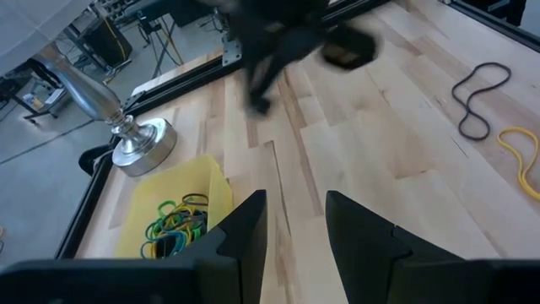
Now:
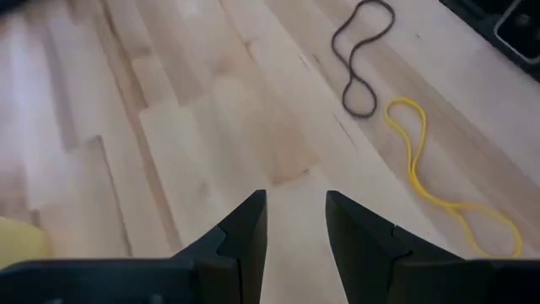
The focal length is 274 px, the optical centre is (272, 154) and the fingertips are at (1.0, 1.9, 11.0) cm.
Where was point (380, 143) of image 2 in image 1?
[491, 157]
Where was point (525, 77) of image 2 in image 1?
out of view
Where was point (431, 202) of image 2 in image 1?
[538, 199]
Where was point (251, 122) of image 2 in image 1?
[381, 138]
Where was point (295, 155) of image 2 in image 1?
[415, 161]
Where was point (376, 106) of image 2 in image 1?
[489, 133]
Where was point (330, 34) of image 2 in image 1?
[451, 86]
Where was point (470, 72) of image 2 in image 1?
out of view
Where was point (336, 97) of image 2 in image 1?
[453, 126]
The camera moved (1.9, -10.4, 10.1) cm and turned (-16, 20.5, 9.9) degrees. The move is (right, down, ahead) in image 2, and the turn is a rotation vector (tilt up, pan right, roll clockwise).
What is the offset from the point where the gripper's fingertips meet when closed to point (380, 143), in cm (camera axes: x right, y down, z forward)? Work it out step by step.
Match in image 1: (491, 157)
Lens distortion: small
Corrected for the turn = (491, 157) rotated by (16, -20.5, -9.9) degrees = (360, 59)
Shift in y = 59 - 143 = -84 px
Pixels from centre = 59 - 154 = -95 px
Depth = (focal length × move down - pixels from centre × move ahead) / shift = (274 × (-10.4) - (-95) × 10.1) / (-84) = (-2849.6 - (-959.5)) / (-84) = -1890.1 / (-84) = 22.5 cm
Right of the camera = (x - centre x) × depth / focal length = (380 - 272) × 22.5 / 274 = 8.9 cm
Down from the camera = (y - centre y) × depth / focal length = (143 - 154) × 22.5 / 274 = -0.9 cm
Offset = (right, down, depth) - fingertips = (8.9, -0.9, 22.5) - (1.0, 1.9, 11.0) = (7.9, -2.8, 11.5) cm
Between the fingers? no
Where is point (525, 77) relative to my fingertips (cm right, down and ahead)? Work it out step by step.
Match in image 1: out of view, so can't triangulate
Depth ≈ 22.3 cm
Right of the camera ≈ 20.8 cm
Down from the camera ≈ -6.4 cm
Offset = (right, down, depth) - fingertips = (20.8, -6.4, 22.3) - (1.0, 1.9, 11.0) = (19.8, -8.3, 11.3) cm
Between the fingers? no
